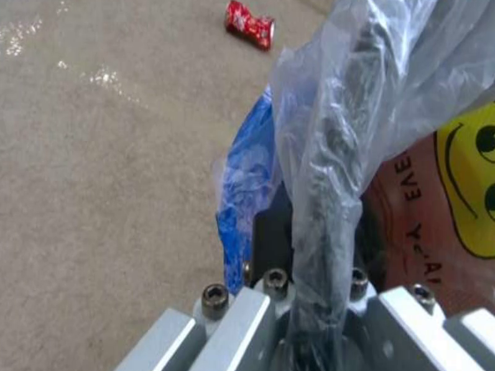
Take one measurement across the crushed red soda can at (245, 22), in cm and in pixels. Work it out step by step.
Physical size ≈ 11.9 cm
Edge pixels: (225, 13), (272, 35)
Apparent size = √((272 - 225)² + (35 - 13)²) = 52 px
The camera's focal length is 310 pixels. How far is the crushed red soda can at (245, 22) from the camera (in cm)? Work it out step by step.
Distance = focal length · physical size / apparent size = 310 · 11.9 / 52 = 70.9 cm
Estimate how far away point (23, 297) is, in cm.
34.5
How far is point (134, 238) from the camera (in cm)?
42.6
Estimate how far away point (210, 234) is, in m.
0.473
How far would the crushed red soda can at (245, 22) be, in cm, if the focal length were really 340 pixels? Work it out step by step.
Distance = focal length · physical size / apparent size = 340 · 11.9 / 52 = 77.8 cm
